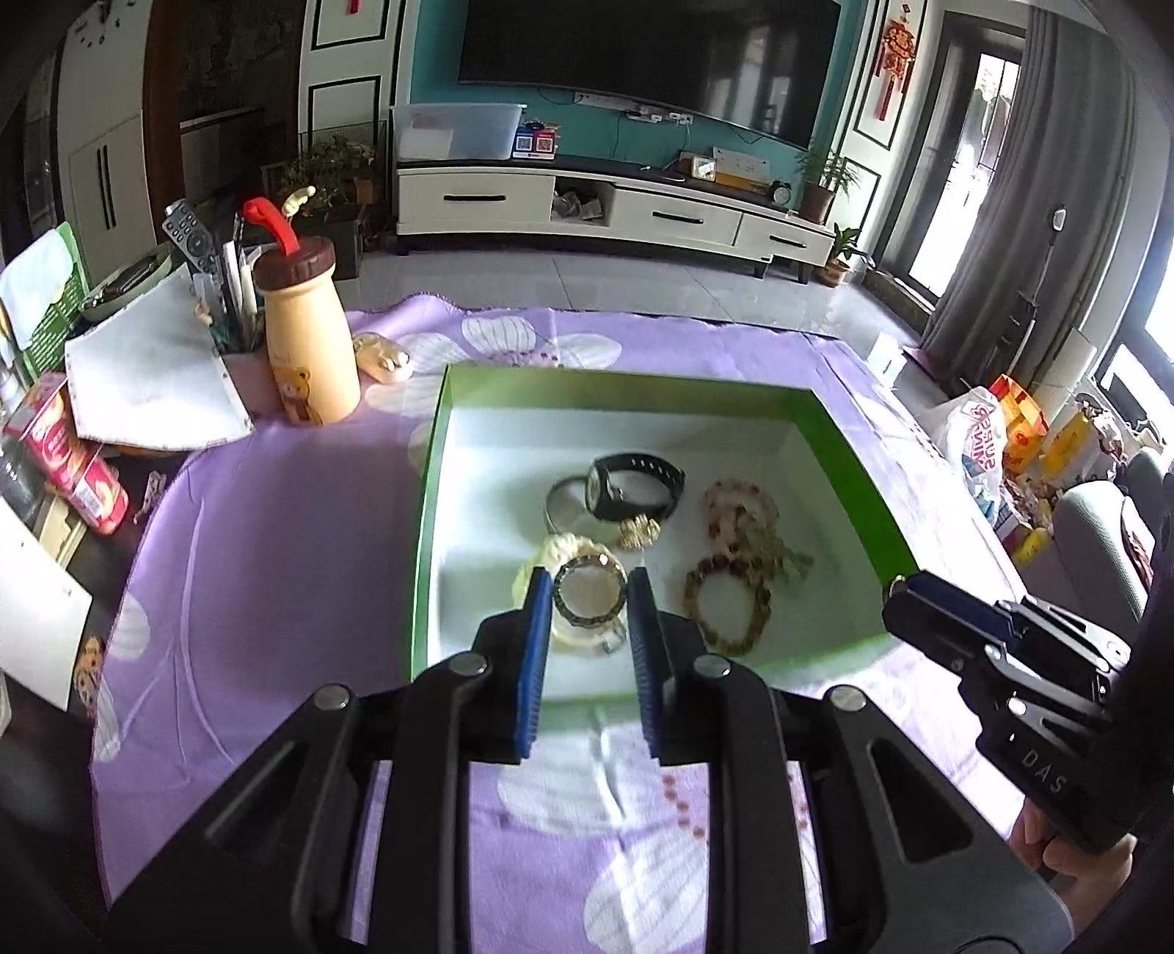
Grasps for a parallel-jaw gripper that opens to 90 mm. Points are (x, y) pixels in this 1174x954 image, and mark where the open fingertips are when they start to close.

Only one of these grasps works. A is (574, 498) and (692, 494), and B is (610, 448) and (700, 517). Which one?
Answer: A

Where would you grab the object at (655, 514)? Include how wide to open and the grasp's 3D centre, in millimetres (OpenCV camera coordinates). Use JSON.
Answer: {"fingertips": [[577, 481], [683, 514]], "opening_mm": 75, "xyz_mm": [30, 22, 304]}

